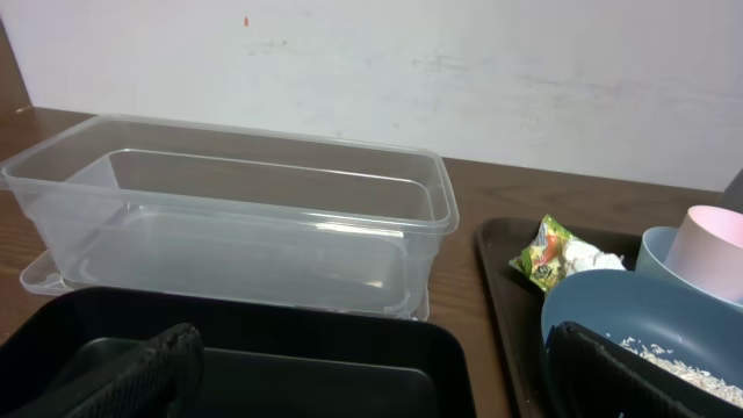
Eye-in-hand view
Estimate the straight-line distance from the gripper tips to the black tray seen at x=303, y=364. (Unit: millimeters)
191 mm
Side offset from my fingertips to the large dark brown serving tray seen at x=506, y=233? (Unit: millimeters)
right by 150 mm
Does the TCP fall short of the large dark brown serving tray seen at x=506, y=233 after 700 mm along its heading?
no
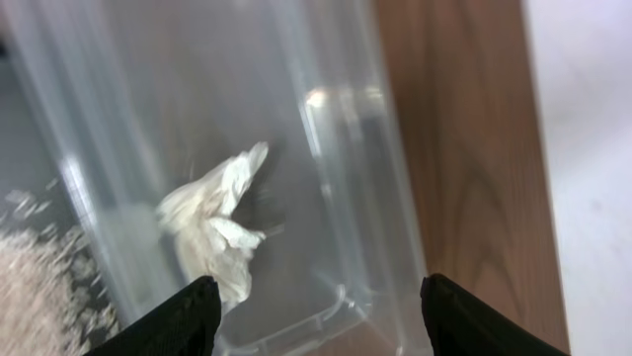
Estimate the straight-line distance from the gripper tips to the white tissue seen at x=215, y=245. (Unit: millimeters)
124 mm
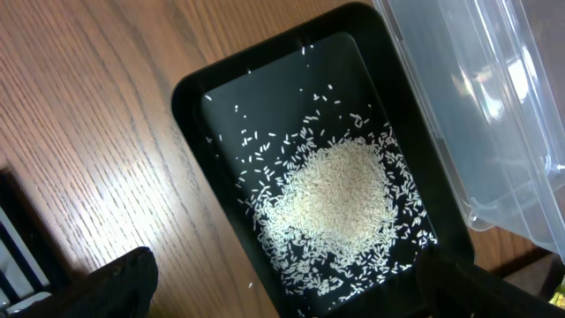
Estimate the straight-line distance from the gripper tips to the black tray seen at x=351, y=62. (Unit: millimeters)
223 mm
